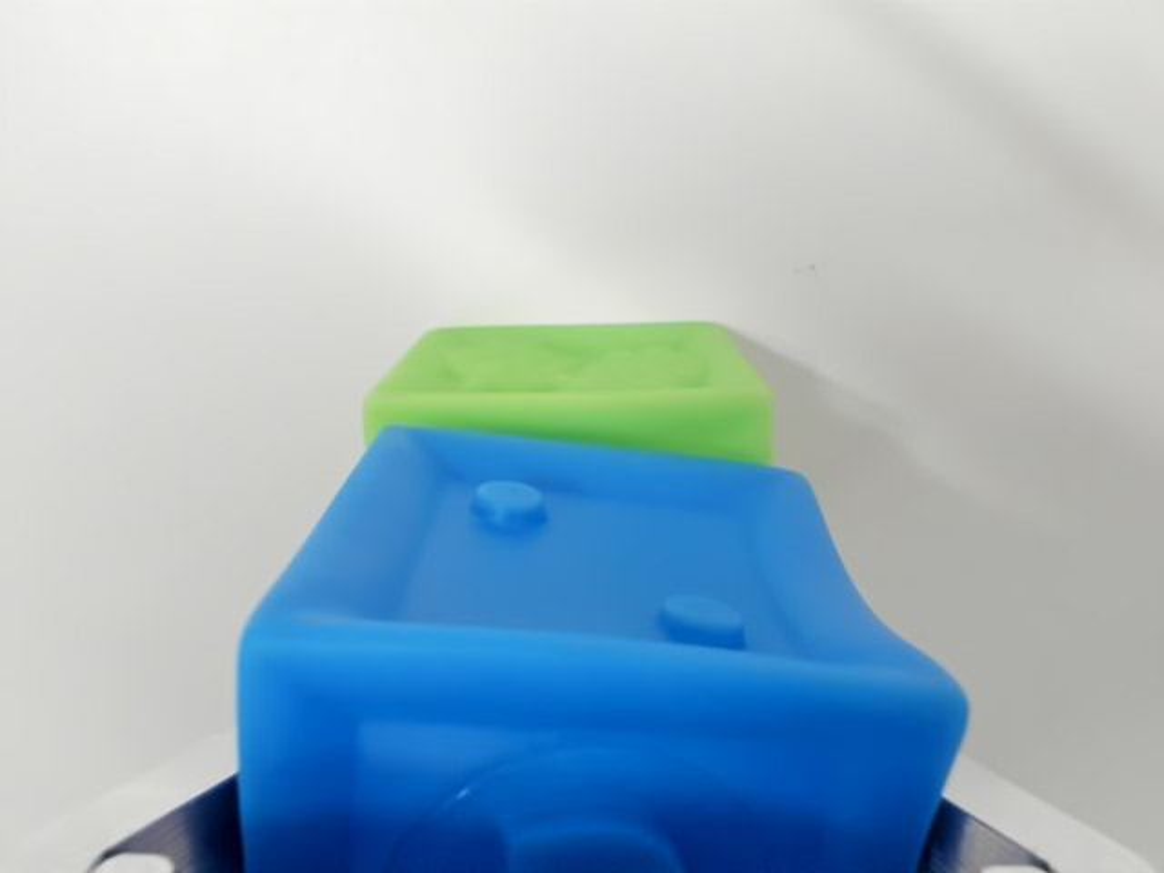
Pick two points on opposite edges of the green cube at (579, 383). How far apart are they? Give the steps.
Real size ~ 5.4 cm
Endpoints: (388, 373), (769, 394)
Size in the image = sqrt((769 - 388)**2 + (394 - 373)**2) = 382 px
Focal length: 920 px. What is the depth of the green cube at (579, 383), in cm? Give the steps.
Distance from the camera = focal length * real size / size in the image = 920 * 5.4 / 382 = 13.0 cm
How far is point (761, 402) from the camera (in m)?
0.119
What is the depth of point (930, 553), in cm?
17.9
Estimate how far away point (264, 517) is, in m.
0.177
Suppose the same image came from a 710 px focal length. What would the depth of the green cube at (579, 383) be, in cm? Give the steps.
Distance from the camera = focal length * real size / size in the image = 710 * 5.4 / 382 = 10.0 cm
